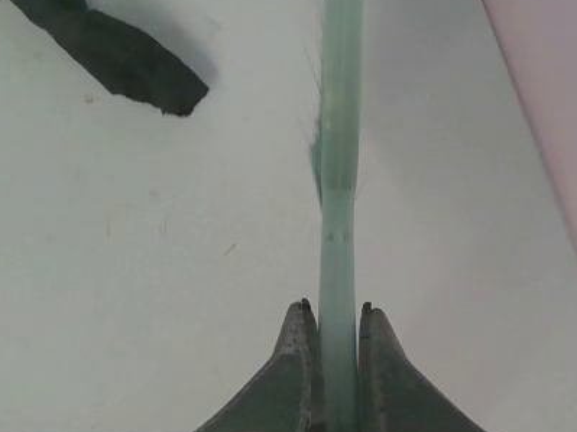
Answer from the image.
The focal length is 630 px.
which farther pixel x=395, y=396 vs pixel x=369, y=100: pixel x=369, y=100
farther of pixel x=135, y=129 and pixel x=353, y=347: pixel x=135, y=129
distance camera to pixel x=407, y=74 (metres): 0.38
